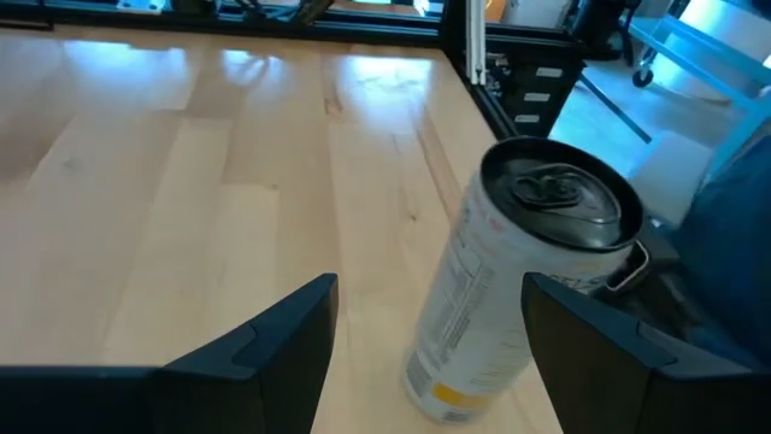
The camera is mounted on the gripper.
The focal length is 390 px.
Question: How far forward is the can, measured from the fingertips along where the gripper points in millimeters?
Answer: 16 mm

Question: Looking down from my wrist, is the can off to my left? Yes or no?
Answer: No

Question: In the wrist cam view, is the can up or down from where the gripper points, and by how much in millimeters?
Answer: Up by 15 mm

